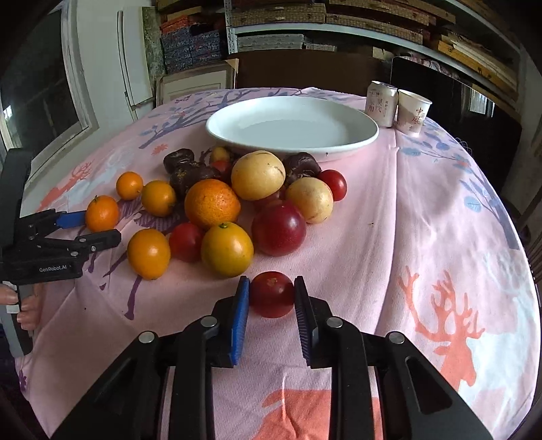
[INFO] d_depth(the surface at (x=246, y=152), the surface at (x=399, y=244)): 6.1 cm.
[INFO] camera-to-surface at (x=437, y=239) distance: 15.3 cm.
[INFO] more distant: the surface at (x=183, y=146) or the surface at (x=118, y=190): The surface at (x=183, y=146).
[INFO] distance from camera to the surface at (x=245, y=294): 10.2 cm.
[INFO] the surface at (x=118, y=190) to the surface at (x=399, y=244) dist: 30.4 cm.
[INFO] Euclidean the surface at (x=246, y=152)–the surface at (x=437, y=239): 21.6 cm.
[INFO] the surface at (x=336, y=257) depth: 15.3 cm.
